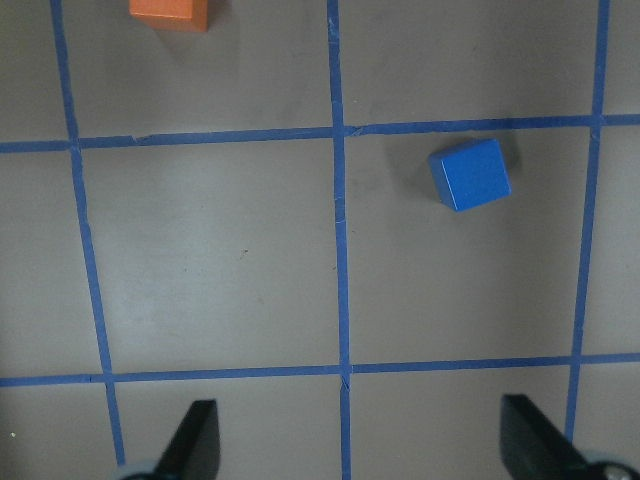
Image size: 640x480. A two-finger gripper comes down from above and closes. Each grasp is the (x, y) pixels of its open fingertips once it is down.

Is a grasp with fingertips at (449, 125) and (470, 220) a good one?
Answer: Yes

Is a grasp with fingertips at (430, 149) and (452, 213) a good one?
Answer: Yes

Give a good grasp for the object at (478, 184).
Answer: [[446, 139], [479, 207]]

